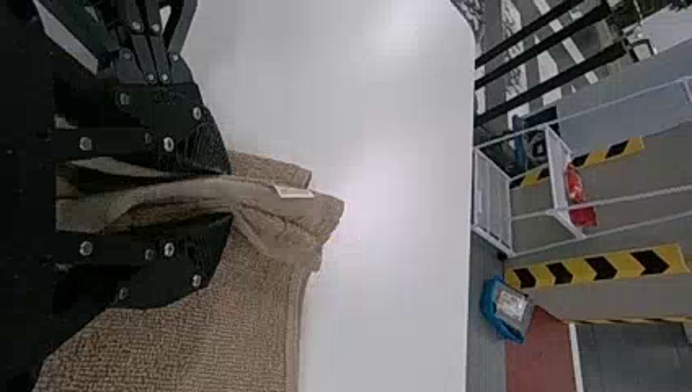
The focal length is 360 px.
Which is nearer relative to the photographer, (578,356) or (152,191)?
(152,191)

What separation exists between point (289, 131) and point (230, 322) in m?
0.168

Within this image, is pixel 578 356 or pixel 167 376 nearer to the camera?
pixel 167 376

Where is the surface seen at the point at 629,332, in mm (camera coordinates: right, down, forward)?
(2525, 1253, 3191)

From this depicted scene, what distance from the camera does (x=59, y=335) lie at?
0.109m

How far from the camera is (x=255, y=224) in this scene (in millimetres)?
234

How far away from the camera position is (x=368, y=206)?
0.350 m

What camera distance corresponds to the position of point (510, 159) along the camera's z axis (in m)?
2.433

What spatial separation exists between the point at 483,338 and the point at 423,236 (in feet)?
5.483

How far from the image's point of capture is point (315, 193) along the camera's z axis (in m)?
0.260

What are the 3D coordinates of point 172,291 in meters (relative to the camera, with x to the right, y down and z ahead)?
(-0.078, 0.042, 0.154)

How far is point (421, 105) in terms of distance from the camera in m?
0.465

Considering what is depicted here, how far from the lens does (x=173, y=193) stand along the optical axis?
18.0cm

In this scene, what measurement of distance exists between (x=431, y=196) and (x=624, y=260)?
170.3cm

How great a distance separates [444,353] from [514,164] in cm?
229.9

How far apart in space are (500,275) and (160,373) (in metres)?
2.107

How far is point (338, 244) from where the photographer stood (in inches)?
12.31

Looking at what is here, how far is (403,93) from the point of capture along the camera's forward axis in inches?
17.54

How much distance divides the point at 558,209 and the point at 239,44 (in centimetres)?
162.8

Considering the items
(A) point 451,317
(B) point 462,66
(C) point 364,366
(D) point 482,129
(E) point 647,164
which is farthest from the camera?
(D) point 482,129

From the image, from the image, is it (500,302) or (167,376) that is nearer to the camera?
(167,376)

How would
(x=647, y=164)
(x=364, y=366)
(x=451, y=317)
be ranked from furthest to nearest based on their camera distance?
(x=647, y=164), (x=451, y=317), (x=364, y=366)

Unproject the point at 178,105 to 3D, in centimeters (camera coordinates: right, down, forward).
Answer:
(-8.2, -4.2, 16.8)
